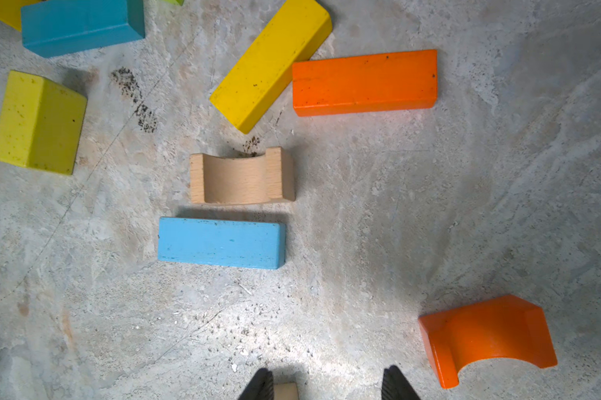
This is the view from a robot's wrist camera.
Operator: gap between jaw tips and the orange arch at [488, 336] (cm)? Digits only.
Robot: 11.6
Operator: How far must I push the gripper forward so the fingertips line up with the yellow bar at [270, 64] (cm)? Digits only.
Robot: 13.7
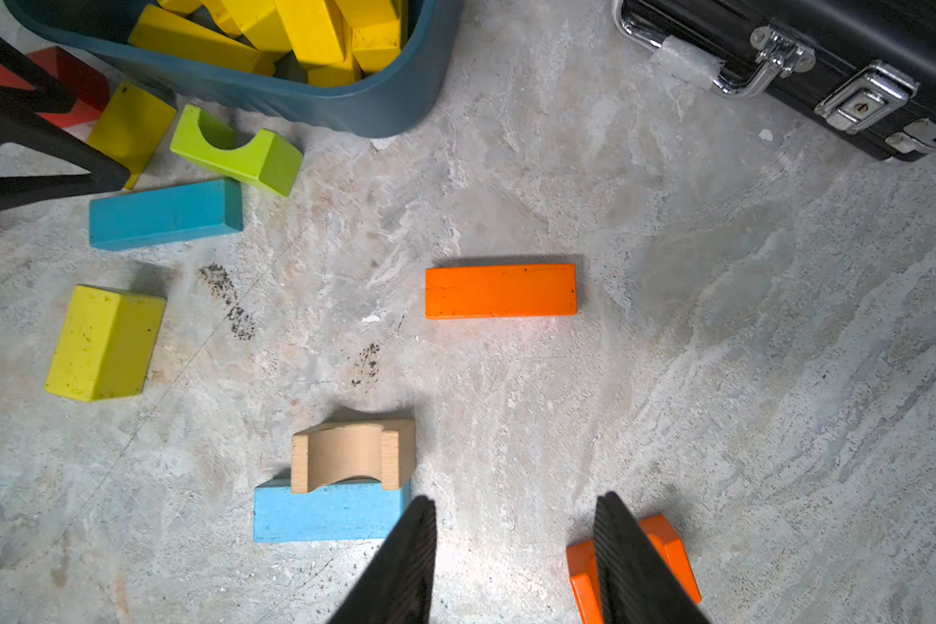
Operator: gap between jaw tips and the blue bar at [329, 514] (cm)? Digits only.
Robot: 17.0
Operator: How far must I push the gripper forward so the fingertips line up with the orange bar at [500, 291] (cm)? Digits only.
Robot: 14.2
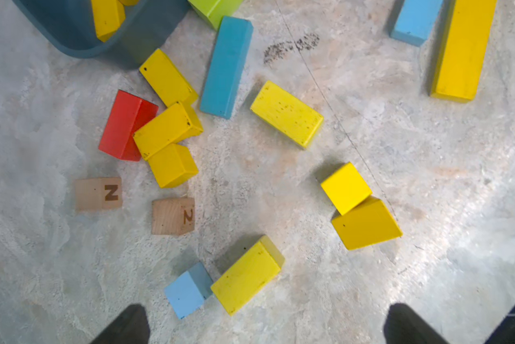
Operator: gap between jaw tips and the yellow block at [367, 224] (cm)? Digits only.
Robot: 14.5
